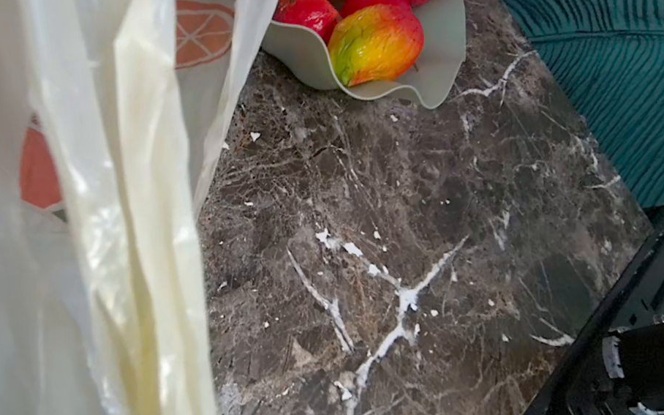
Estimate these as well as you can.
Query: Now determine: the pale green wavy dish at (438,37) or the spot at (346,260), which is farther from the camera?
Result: pale green wavy dish at (438,37)
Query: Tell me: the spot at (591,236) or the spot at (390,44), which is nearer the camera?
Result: spot at (390,44)
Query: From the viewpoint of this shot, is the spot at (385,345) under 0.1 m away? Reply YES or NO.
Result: NO
